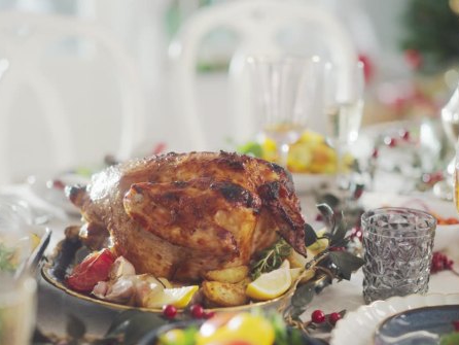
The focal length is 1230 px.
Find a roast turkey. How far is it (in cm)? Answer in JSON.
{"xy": [189, 211], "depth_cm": 144.5}
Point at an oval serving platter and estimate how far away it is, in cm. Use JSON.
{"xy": [117, 306], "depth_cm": 138.5}
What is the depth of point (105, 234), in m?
1.553
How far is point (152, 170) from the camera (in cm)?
152.1
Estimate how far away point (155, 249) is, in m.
1.463
